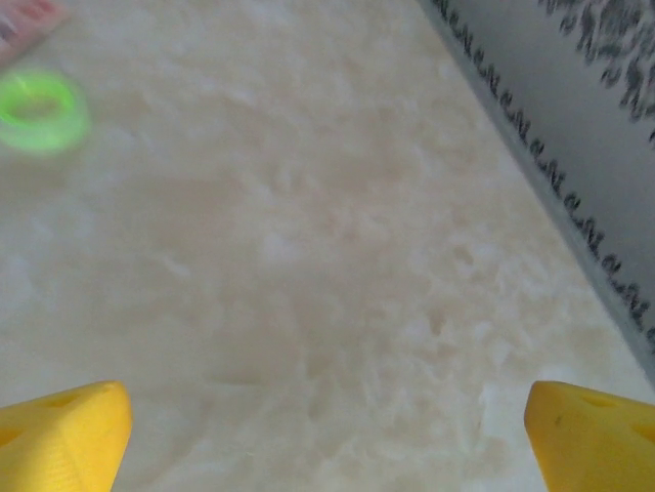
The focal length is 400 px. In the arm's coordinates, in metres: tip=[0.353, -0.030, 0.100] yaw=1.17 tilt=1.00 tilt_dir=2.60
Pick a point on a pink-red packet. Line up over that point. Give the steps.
Pink-red packet: pixel (28, 21)
Going straight down, the gripper lands at: (282, 440)
Error right in the image ≈ -0.164 m
Error up in the image ≈ 0.220 m
Image right, in the arm's axes = (cos(yaw), sin(yaw)) = (cos(1.17), sin(1.17)) = (0.390, 0.921)
Image up, in the arm's axes = (-sin(yaw), cos(yaw)) = (-0.921, 0.390)
Move = error right × image right + error up × image up = -0.164 × (0.390, 0.921) + 0.220 × (-0.921, 0.390) = (-0.267, -0.065) m
New position = tip + move = (0.353, -0.030) + (-0.267, -0.065) = (0.086, -0.095) m
Distance to move = √((-0.267)² + (-0.065)²) = 0.275 m
Lined up before moving (within 0.02 m)? 0.275 ≥ 0.02, so no
